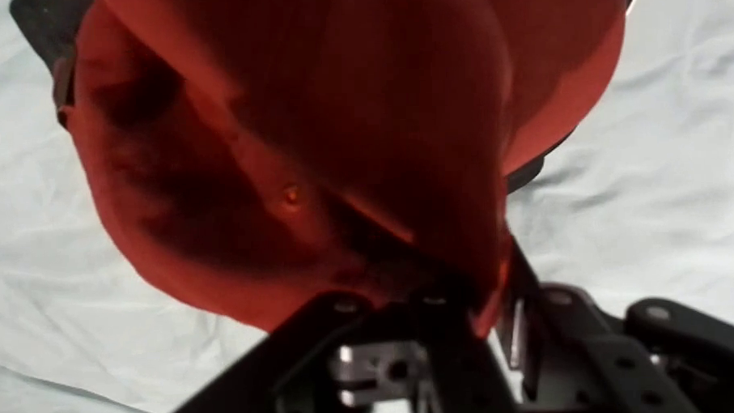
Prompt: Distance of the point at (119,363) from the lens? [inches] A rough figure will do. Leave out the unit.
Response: 27

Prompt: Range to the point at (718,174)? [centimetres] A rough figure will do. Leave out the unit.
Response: 40

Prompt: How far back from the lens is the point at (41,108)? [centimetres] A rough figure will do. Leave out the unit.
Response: 45

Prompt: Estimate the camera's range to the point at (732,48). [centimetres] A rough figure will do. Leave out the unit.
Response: 34

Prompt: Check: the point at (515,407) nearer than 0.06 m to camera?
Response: No

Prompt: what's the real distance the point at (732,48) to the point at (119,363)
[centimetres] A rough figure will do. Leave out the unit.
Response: 66

